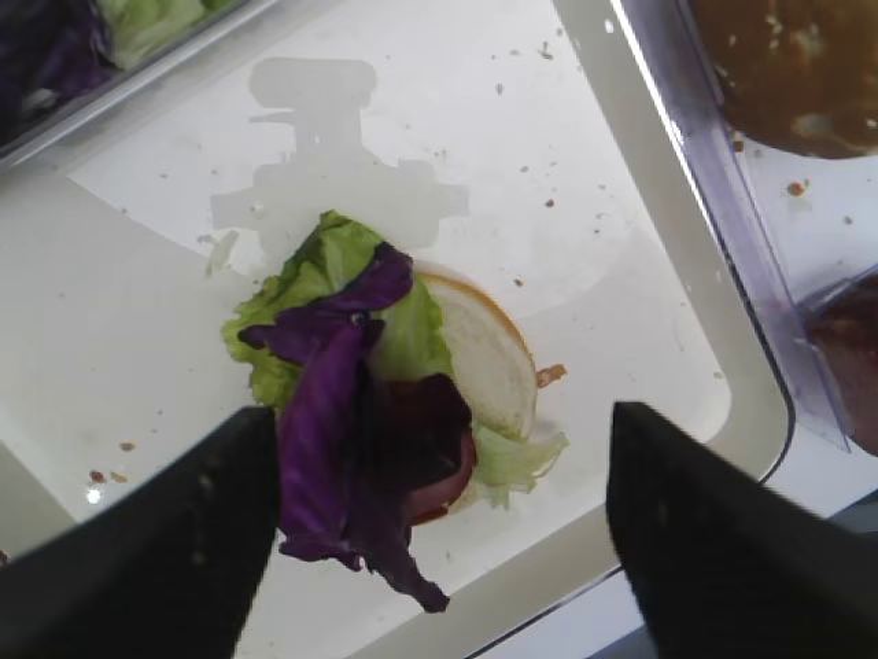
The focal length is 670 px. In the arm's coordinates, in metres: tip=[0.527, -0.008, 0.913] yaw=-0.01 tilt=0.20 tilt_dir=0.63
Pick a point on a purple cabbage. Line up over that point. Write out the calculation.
Purple cabbage: at (366, 445)
Where the gripper would land: (395, 321)
Gap right in the image ≈ -0.011 m
Gap up in the image ≈ -0.029 m
Image right, in the arm's axes = (cos(yaw), sin(yaw)) = (cos(-0.01), sin(-0.01)) = (1.000, -0.010)
Image up, in the arm's axes = (-sin(yaw), cos(yaw)) = (0.010, 1.000)
Move = gap right · image right + gap up · image up = -0.011 · (1.000, -0.010) + (-0.029) · (0.010, 1.000) = (-0.011, -0.029) m
Target = tip + move = (0.527, -0.008) + (-0.011, -0.029) = (0.516, -0.037) m
Length of the move = √((-0.011)² + (-0.029)²) = 0.031 m
Lined up before the move (within 0.02 m)? 0.031 ≥ 0.02, so no
